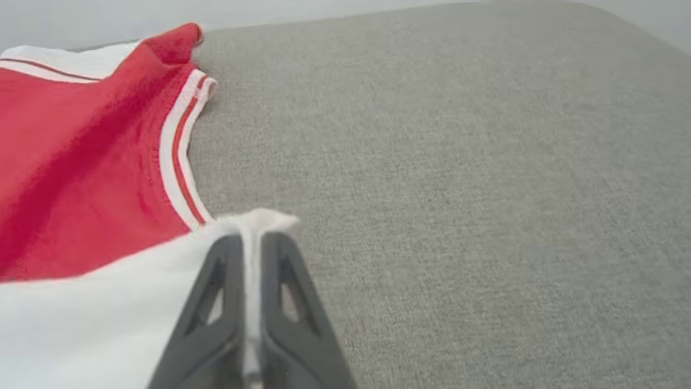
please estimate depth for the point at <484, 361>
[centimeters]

19.8 cm

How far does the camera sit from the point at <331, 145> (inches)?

11.6 in

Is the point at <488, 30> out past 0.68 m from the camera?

no

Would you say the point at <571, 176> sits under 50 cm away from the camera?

yes

